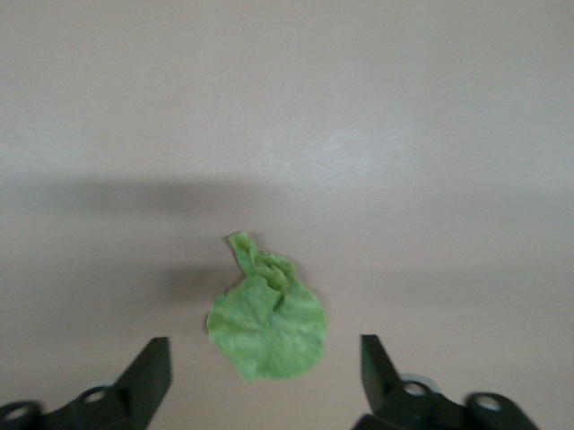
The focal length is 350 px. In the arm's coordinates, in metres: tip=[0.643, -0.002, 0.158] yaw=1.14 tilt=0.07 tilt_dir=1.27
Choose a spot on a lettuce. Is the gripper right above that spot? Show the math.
Lettuce: pixel (266, 321)
Going straight down, the gripper lands at: (264, 265)
Offset right in the picture ≈ 0.001 m
Offset up in the picture ≈ -0.052 m
Picture right, in the arm's axes = (cos(yaw), sin(yaw)) = (cos(1.14), sin(1.14)) = (0.418, 0.909)
Picture up, in the arm's axes = (-sin(yaw), cos(yaw)) = (-0.909, 0.418)
Move = offset right · picture right + offset up · picture up = 0.001 · (0.418, 0.909) + (-0.052) · (-0.909, 0.418) = (0.048, -0.021) m
Goal = tip + move = (0.643, -0.002) + (0.048, -0.021) = (0.691, -0.023) m
Distance to move = √(0.048² + (-0.021)²) = 0.052 m
Lined up (within 0.02 m)? 0.052 ≥ 0.02, so no
